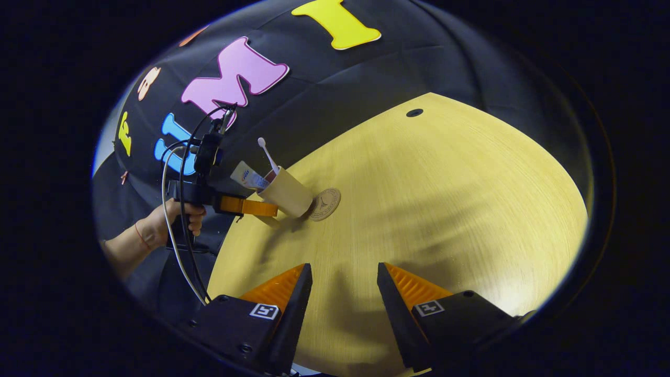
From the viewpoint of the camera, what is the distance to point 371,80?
416mm

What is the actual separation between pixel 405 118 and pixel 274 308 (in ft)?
1.670

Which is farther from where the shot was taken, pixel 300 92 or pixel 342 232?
pixel 300 92

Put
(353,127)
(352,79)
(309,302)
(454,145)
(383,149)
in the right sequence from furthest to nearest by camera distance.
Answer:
(353,127) → (352,79) → (383,149) → (454,145) → (309,302)

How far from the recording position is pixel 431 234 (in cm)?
17.1

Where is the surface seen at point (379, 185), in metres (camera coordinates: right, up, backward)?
(0.077, 0.018, -0.289)

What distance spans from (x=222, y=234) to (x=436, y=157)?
131.2 centimetres

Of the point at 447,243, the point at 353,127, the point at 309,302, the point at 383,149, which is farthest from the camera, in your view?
the point at 353,127

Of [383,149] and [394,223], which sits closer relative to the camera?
[394,223]

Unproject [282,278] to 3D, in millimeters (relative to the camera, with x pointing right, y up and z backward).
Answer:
(-44, -79, -116)

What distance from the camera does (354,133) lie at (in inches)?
20.93

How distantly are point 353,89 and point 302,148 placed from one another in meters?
0.319

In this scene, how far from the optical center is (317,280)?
225mm

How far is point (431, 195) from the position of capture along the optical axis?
0.207 metres

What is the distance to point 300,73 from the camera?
1.252ft

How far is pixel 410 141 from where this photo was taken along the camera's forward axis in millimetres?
316

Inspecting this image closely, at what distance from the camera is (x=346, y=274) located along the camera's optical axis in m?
0.206

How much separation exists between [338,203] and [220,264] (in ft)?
2.161

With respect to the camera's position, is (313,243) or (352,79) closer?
(313,243)

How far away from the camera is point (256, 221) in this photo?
1.837ft

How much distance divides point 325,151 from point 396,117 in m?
0.274

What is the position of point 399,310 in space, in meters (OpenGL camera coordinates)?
(0.037, -0.079, -0.072)

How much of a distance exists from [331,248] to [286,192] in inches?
5.82
